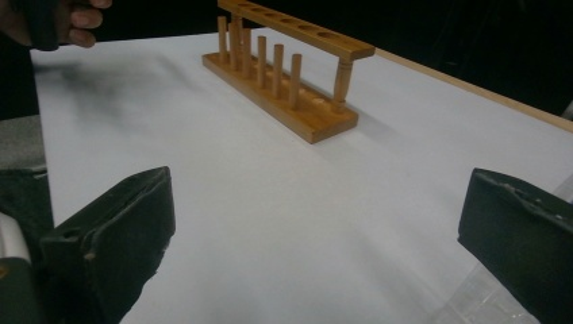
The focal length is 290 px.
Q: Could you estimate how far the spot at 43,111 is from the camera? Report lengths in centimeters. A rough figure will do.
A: 30 centimeters.
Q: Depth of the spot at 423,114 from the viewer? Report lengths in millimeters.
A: 358 millimeters.
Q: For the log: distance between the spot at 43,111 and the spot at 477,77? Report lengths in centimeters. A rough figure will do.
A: 197 centimeters.
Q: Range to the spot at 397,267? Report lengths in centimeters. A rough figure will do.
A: 18 centimeters.
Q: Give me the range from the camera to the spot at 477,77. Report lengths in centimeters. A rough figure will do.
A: 167 centimeters.
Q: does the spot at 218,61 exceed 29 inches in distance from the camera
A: No.
